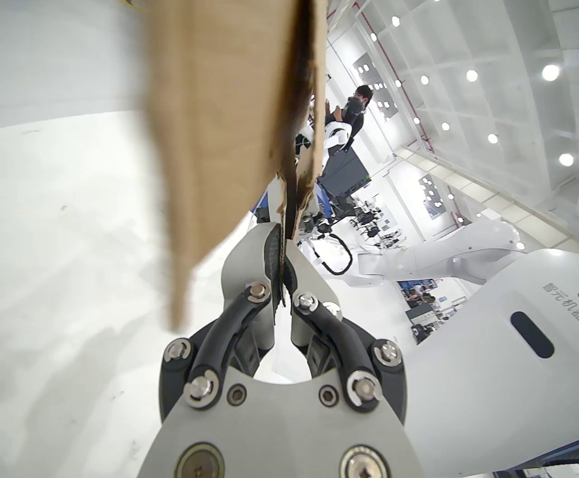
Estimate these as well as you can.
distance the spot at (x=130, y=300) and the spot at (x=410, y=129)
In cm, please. Around 791.4cm, point to point.
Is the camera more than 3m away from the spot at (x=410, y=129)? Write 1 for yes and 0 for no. 1
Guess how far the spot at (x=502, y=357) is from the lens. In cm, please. Approximately 27.8cm.
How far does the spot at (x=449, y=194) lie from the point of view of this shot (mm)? About 6133mm.
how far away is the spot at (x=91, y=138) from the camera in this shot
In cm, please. Somewhere near 39.0cm.
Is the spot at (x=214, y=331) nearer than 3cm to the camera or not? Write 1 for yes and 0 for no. 0
